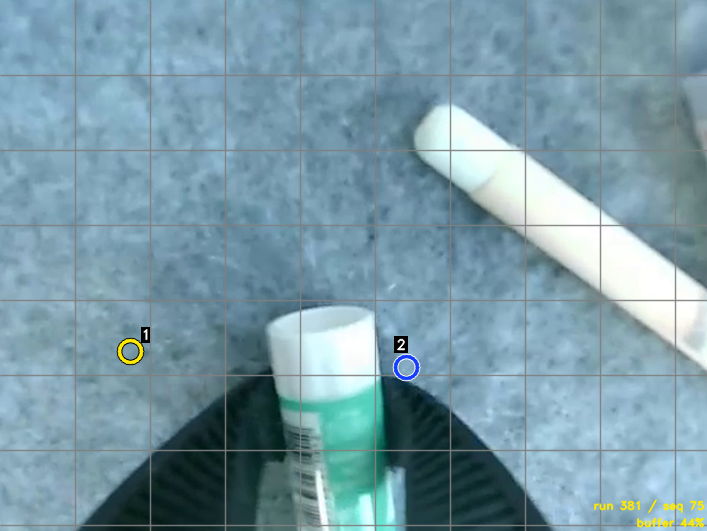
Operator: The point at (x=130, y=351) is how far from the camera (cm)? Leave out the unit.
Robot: 11.4
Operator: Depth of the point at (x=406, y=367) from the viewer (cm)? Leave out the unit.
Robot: 11.7
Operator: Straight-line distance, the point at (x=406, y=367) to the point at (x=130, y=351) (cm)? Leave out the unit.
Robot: 5.5
